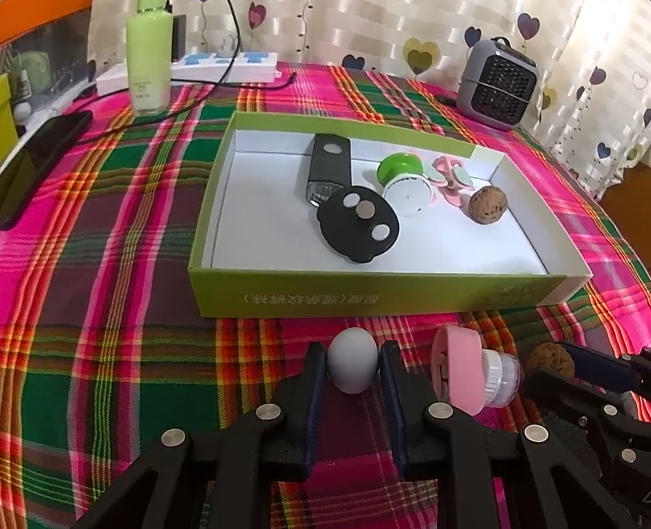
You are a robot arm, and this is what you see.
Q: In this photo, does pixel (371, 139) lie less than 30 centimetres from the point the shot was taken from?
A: yes
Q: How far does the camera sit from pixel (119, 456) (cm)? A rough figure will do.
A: 9 centimetres
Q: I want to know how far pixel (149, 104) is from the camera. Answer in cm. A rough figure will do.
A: 25 centimetres
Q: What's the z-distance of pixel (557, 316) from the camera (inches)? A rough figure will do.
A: 7 inches
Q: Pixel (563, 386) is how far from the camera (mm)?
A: 104 millimetres
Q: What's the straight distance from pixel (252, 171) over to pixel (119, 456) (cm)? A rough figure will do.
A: 19 centimetres
